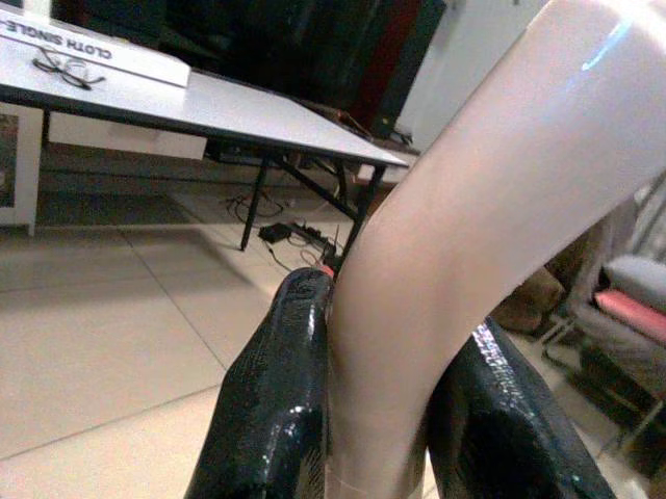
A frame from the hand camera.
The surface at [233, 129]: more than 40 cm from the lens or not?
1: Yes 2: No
1: Yes
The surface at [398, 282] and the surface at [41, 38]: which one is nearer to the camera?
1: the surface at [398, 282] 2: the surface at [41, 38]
1: the surface at [398, 282]
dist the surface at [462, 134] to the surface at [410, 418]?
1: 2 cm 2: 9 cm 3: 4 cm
3: 4 cm
